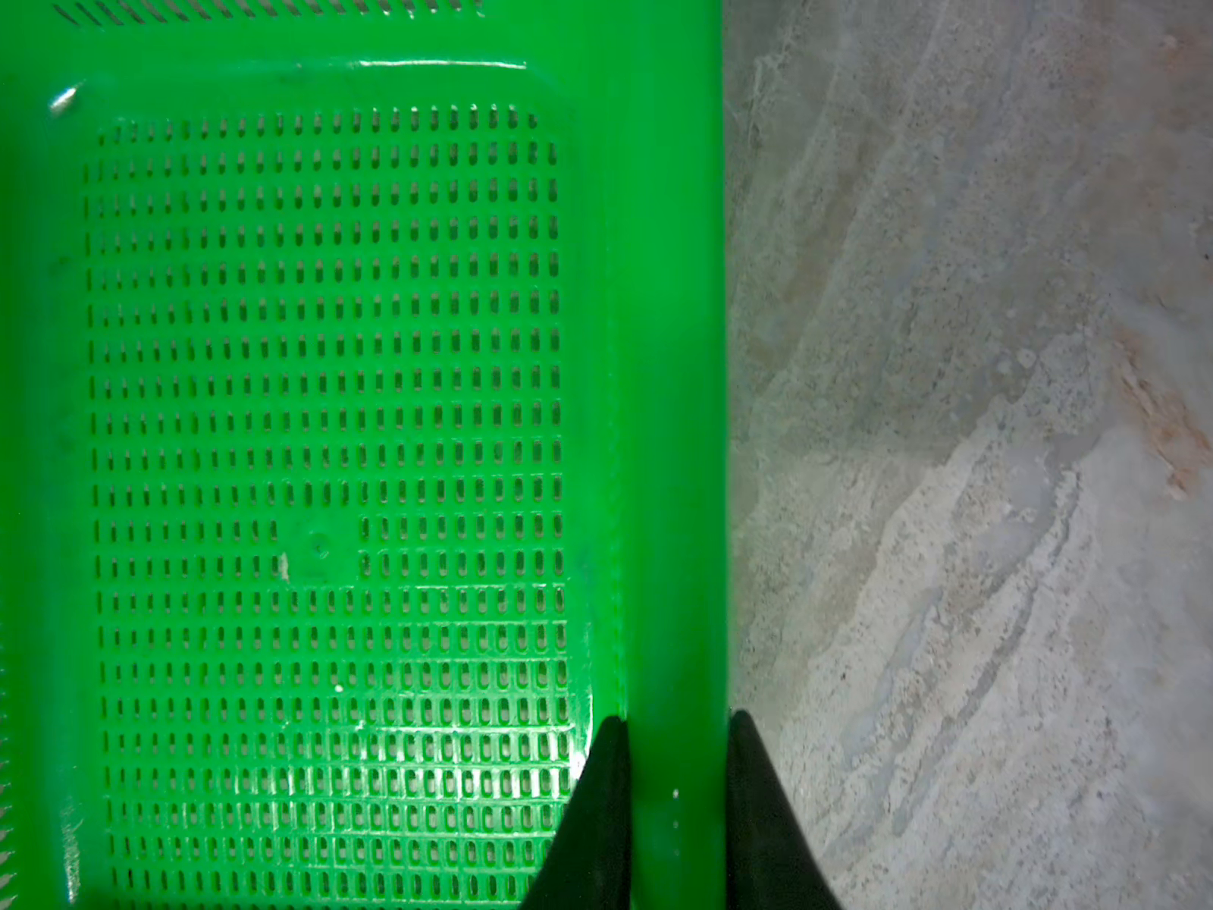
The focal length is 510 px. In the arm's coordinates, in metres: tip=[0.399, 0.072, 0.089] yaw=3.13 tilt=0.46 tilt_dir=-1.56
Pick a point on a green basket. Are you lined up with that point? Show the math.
Green basket: pixel (676, 393)
Where the gripper would land: (672, 741)
Gap right in the picture ≈ 0.000 m
Gap up in the picture ≈ 0.058 m
Picture right, in the arm's axes = (cos(yaw), sin(yaw)) = (cos(3.13), sin(3.13)) = (-1.000, 0.012)
Picture up, in the arm's axes = (-sin(yaw), cos(yaw)) = (-0.012, -1.000)
Move = gap right · picture right + gap up · picture up = 0.000 · (-1.000, 0.012) + 0.058 · (-0.012, -1.000) = (-0.001, -0.058) m
New position = tip + move = (0.399, 0.072) + (-0.001, -0.058) = (0.398, 0.014) m
Length of the move = √((-0.001)² + (-0.058)²) = 0.058 m
Lined up (within 0.02 m)? 0.058 ≥ 0.02, so no
